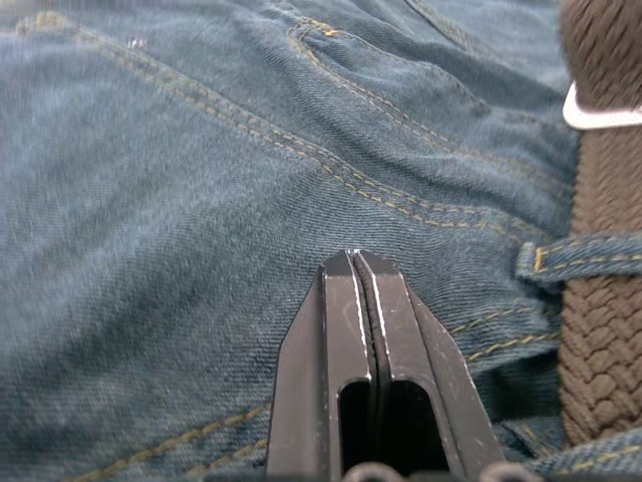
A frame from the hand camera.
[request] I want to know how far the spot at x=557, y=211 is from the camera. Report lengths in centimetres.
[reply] 12.3 centimetres
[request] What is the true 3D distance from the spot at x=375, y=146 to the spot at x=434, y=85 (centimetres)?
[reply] 4.7 centimetres
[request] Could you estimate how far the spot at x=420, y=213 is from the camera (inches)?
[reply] 4.6 inches
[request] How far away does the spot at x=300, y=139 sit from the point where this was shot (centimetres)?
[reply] 12.4 centimetres
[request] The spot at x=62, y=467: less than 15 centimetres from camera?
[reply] yes
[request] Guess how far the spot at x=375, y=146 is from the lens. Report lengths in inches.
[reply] 4.9 inches
